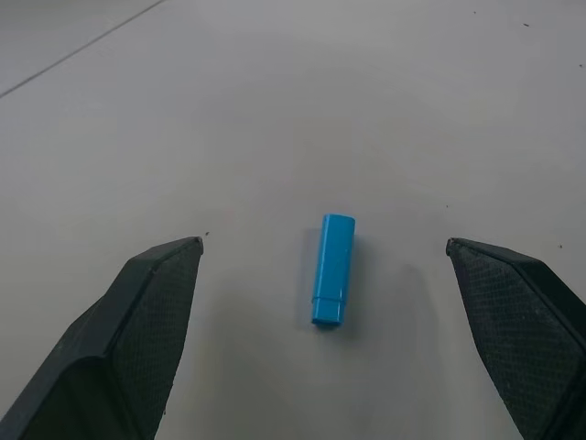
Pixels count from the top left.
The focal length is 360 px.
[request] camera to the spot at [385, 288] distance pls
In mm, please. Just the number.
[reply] 113
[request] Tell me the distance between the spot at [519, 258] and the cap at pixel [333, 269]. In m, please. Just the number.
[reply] 0.049
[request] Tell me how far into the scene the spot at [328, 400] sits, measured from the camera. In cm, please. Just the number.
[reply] 9.7
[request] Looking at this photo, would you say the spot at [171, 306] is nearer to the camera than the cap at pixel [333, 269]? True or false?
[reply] True
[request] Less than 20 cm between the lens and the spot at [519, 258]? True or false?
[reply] True
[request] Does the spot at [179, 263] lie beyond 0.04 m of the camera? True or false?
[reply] True
